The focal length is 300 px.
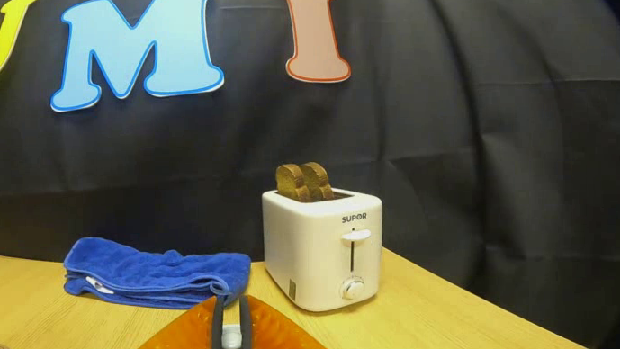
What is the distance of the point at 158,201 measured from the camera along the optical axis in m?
0.477

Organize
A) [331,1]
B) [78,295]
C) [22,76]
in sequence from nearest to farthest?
[78,295]
[22,76]
[331,1]

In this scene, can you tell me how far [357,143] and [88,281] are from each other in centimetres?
61.0

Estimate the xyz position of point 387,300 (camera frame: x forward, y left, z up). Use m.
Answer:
(0.374, -0.126, -0.204)

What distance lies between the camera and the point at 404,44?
2.028 feet

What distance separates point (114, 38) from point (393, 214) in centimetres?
74.5

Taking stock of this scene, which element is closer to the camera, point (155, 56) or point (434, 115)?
point (155, 56)

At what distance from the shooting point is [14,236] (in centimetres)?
34.8

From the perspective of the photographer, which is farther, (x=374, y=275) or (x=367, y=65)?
(x=367, y=65)

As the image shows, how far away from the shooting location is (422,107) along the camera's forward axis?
0.609 metres

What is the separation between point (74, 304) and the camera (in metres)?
0.275

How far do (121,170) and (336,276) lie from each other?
16.81 inches

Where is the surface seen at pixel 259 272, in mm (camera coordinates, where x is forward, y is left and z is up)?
(502, 86, -209)

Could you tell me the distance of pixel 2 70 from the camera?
301 millimetres

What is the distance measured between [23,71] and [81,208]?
1.257 feet

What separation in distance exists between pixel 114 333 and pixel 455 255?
26.20 inches

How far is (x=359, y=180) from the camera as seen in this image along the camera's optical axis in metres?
0.630

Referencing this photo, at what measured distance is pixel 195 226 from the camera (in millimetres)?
508

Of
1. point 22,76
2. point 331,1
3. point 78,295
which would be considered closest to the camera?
point 78,295

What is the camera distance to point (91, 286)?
0.319 m

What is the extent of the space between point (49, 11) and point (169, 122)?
47.8 cm

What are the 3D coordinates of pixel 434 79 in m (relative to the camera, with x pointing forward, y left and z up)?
(0.593, -0.306, 0.242)

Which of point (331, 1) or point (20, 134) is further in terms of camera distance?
point (331, 1)
